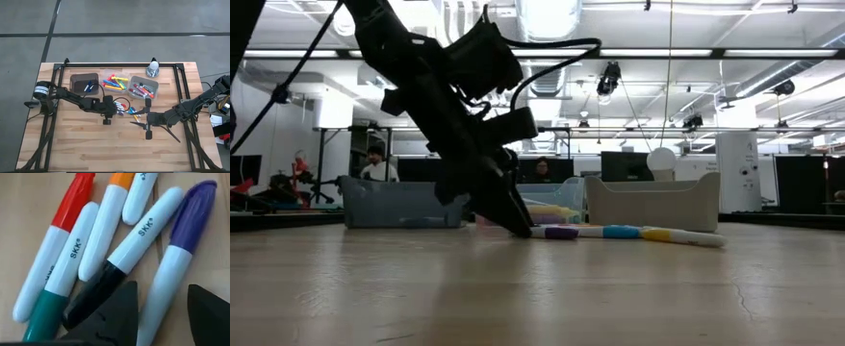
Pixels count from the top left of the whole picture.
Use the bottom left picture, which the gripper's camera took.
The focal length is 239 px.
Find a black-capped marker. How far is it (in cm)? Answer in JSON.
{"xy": [95, 288], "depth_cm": 11.0}
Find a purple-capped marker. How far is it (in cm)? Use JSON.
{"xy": [194, 213], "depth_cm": 10.9}
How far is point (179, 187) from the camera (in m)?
0.124
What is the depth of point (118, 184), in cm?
12.2
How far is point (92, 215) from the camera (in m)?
0.121
